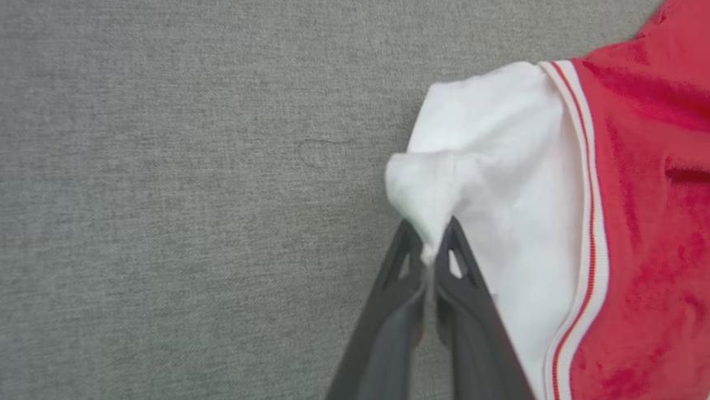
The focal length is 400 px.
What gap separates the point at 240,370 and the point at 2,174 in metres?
0.104

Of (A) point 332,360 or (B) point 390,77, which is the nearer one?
(A) point 332,360

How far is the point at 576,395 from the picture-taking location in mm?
159

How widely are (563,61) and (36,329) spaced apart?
227mm

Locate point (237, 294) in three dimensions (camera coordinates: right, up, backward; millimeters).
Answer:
(-41, -34, -149)

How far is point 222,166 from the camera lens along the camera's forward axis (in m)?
0.157

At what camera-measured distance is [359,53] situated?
6.86 inches

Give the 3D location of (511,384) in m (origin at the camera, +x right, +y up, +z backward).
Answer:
(0.024, -0.029, -0.060)

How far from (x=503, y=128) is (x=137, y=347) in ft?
0.497

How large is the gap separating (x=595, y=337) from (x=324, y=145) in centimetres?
14.6

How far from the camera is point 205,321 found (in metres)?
0.147

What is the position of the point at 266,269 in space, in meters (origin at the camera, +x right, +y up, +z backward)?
(-0.032, -0.025, -0.152)

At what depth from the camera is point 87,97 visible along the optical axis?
15.6 cm

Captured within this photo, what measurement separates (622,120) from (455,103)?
97 mm

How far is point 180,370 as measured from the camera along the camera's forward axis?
14.3cm

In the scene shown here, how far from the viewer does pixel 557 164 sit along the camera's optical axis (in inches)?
6.31

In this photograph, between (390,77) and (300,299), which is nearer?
(300,299)

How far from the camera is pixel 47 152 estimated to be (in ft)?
0.494

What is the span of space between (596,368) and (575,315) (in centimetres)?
3.1

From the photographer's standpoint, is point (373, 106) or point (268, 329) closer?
point (268, 329)

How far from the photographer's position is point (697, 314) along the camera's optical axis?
0.563 feet
